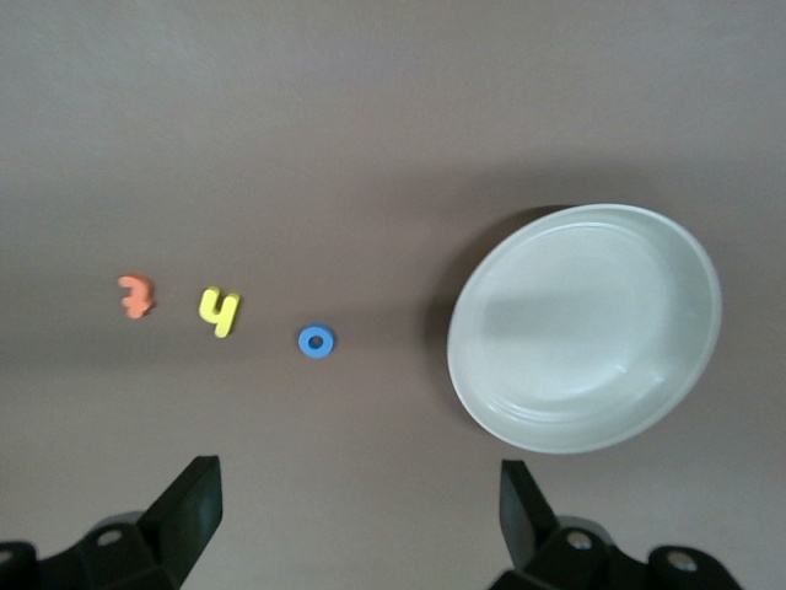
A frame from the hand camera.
| Wrist camera up/down from the gripper axis toward the plate at pixel <583, 325> | up |
| the plate at pixel <583, 325> sideways correction (inches; positive means right) | 6 |
| the plate at pixel <583, 325> forward distance from tips along the approach axis (inches) | 8 |
